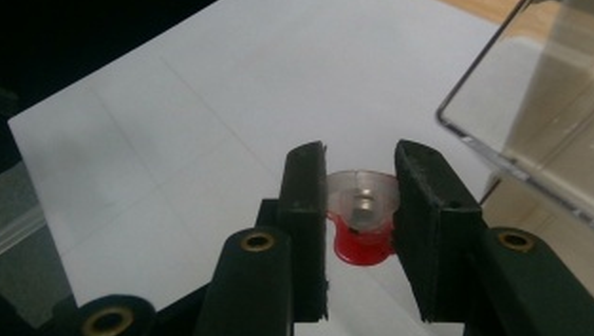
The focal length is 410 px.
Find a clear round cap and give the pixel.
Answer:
[363,200]

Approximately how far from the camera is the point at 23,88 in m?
0.932

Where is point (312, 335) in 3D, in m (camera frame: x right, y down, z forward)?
(0.011, 0.120, 0.302)

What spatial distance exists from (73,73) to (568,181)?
1037mm

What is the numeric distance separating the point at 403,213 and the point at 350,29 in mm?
443

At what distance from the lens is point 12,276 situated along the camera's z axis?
4.083ft

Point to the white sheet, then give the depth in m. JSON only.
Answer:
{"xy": [209, 116], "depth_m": 0.464}

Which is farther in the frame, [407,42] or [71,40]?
[71,40]

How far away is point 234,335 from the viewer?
5.3cm

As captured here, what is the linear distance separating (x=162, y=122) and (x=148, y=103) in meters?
0.042

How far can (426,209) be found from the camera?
0.079 m

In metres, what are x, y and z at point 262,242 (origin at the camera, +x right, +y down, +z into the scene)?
(-0.006, 0.013, 0.075)

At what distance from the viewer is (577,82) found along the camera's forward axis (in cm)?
20.3

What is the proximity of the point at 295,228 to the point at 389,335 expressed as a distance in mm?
243

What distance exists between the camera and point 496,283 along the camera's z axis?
0.208 feet

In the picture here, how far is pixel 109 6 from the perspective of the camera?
0.926 m

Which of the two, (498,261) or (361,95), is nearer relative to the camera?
(498,261)

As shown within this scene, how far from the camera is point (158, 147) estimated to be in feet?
1.491

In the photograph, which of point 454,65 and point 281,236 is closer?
point 281,236
